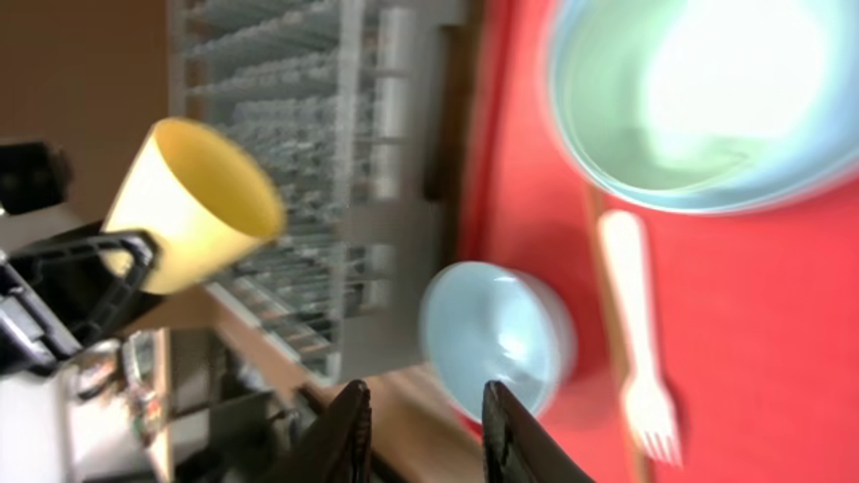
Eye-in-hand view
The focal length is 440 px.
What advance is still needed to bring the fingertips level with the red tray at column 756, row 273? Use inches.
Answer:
5.1 inches.
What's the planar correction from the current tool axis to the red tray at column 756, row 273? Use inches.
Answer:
Right by 6.8 inches and down by 1.5 inches.
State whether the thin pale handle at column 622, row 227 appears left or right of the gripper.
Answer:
Right.
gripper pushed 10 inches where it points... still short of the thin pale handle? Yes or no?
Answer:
No.
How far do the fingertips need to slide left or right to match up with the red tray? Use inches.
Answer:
Right by 6.8 inches.
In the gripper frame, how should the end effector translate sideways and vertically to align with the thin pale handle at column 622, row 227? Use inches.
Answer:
Right by 4.8 inches and down by 1.3 inches.
